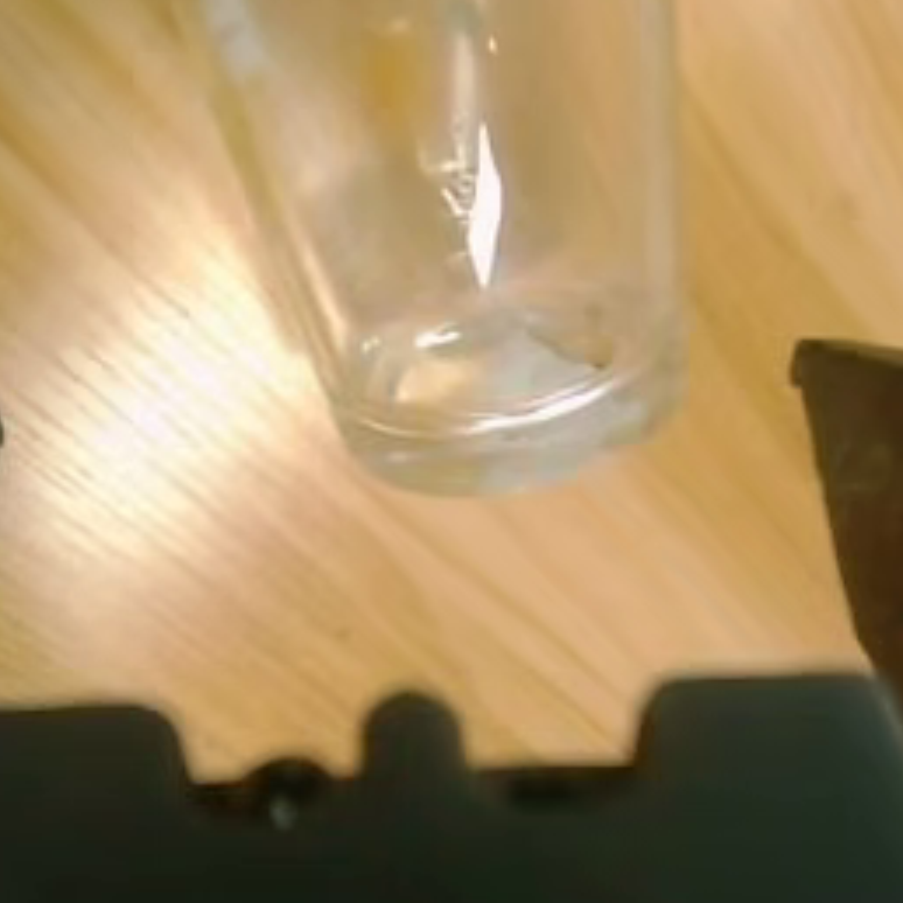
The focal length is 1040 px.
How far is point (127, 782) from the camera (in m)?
0.05
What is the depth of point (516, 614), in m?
0.26
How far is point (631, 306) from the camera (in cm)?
22.7
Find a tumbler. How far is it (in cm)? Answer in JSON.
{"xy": [456, 145], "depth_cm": 20.1}
